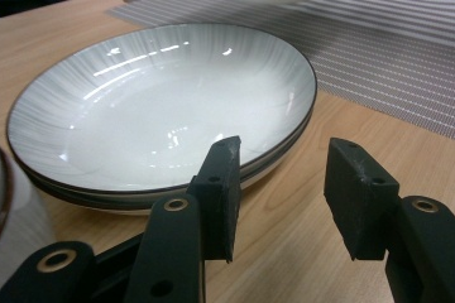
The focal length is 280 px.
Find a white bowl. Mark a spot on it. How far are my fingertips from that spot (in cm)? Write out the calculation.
Where the fingertips would meet: pixel (283, 156), depth: about 11.2 cm
White bowl: pixel (120, 116), depth: about 19.0 cm
Ahead = object depth - fingertip depth = 19.0 - 11.2 = 7.8 cm
Right of the fingertips: about -10.6 cm
Down from the fingertips: about -2.7 cm
Distance = sqrt(ahead^2 + right^2 + down^2) = sqrt(7.8^2 + (-10.6)^2 + (-2.7)^2) = 13.4 cm
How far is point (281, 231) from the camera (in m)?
0.14
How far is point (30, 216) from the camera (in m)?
0.09
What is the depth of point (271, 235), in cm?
14.0
